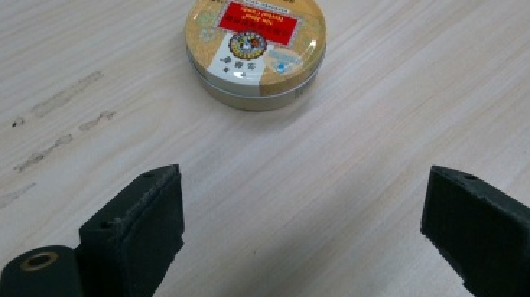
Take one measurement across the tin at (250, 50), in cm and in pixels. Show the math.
True span ~ 6.5 cm
Endpoints: (188, 50), (325, 50)
Span in the image = 325 - 188 = 137 px
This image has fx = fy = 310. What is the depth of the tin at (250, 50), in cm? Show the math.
Depth = focal length * true span / span in the image = 310 * 6.5 / 137 = 14.7 cm
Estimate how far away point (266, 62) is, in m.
0.146
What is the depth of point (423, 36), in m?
0.185
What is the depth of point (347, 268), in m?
0.137
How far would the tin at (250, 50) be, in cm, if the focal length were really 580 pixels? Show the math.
Depth = focal length * true span / span in the image = 580 * 6.5 / 137 = 27.5 cm
